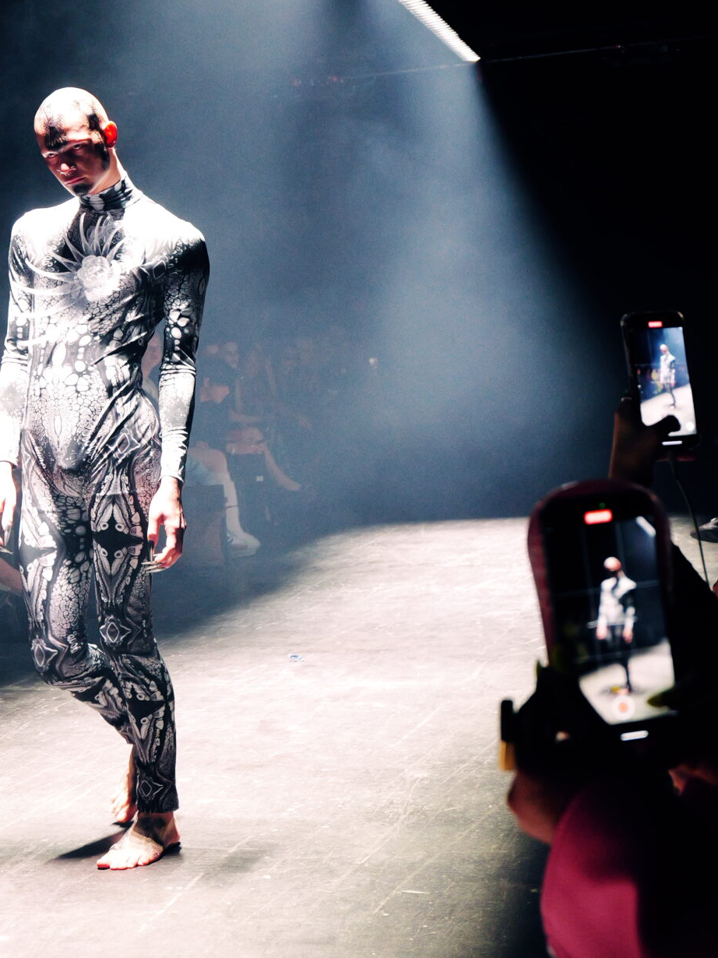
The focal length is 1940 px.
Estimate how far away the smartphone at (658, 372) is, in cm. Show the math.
Edges: (650, 312), (668, 448)
Real size parallel to the image plane ≈ 15.6 cm
Size in the image = √((668 − 650)² + (448 − 312)²) = 137 px
Depth = focal length × real size / size in the image = 1940 × 15.6 / 137 = 220.9 cm
